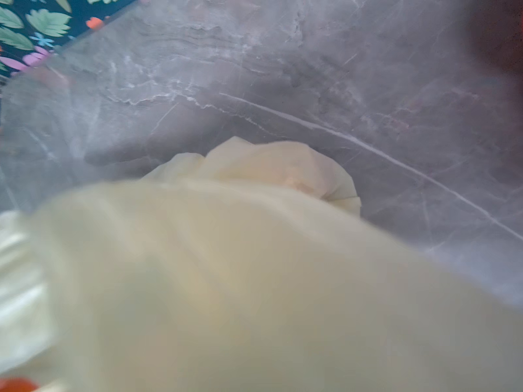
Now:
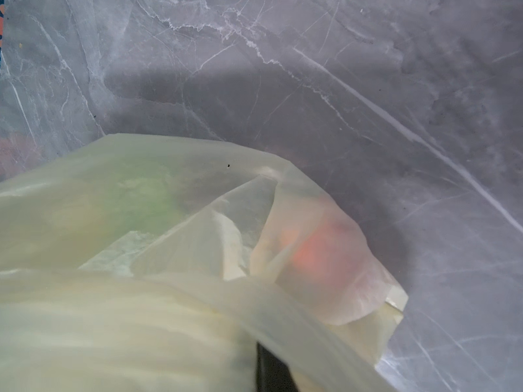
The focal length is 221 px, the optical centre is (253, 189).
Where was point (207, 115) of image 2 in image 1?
[168, 158]
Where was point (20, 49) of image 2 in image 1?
[12, 156]
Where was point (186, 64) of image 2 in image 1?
[147, 126]
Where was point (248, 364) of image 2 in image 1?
moved
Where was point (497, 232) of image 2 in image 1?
[389, 172]
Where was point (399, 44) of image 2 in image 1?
[286, 70]
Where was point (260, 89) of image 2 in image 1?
[202, 127]
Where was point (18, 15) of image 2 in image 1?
[11, 130]
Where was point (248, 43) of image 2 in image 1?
[188, 99]
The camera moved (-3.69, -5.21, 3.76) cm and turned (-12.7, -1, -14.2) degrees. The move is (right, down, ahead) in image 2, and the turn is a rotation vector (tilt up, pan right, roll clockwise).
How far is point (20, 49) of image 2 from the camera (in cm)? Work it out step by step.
Same point in image 1: (12, 156)
Lens distortion: small, but non-square pixels can throw off triangulation
Depth ≈ 37.9 cm
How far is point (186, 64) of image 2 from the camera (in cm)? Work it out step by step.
Same point in image 1: (147, 126)
Lens distortion: small, but non-square pixels can throw off triangulation
Depth ≈ 24.2 cm
